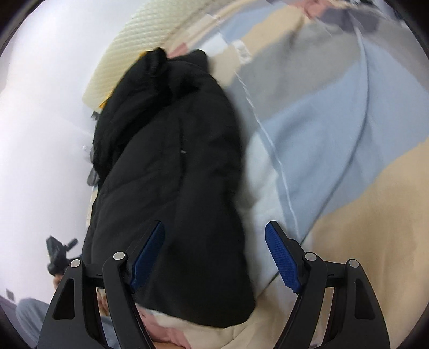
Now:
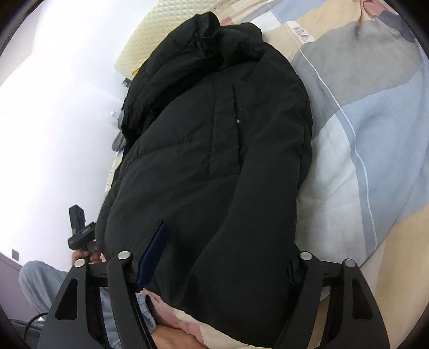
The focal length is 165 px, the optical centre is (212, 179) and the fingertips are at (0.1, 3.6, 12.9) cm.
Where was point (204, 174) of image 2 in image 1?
[157, 200]
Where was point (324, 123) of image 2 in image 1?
[248, 141]
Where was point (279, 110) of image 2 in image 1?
[209, 139]
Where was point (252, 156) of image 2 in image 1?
[188, 182]
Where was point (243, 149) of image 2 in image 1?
[185, 175]
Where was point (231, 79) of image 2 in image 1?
[178, 112]
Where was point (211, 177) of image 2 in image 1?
[162, 202]
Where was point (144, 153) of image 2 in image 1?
[113, 187]
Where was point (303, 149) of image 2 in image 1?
[229, 168]
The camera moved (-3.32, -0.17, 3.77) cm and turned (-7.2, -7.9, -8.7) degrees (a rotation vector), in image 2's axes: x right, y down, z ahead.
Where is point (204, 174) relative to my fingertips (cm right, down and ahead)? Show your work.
Same point in image 1: (157, 200)
Lens distortion: too large to triangulate
Estimated depth ≈ 15.4 cm
Right of the camera = (x − centre x) × depth ÷ focal length = (204 − 212) × 15.4 ÷ 165 = -0.7 cm
Down from the camera = (y − centre y) × depth ÷ focal length = (174 − 179) × 15.4 ÷ 165 = -0.5 cm
From the fingertips = (right, down, depth) − fingertips = (-0.7, -0.5, 15.4) − (0.1, 3.6, 12.9) = (-0.8, -4.1, 2.5) cm
Would the fingertips close on that exact spot? no
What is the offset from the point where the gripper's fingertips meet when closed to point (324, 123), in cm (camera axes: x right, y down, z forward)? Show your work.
Same point in image 1: (248, 141)
Lens distortion: too large to triangulate
Estimated depth ≈ 11.9 cm
Right of the camera ≈ 10.2 cm
Down from the camera ≈ -5.0 cm
From the fingertips = (right, down, depth) − fingertips = (10.2, -5.0, 11.9) − (0.1, 3.6, 12.9) = (10.1, -8.6, -1.0) cm
Would the fingertips close on that exact spot? no
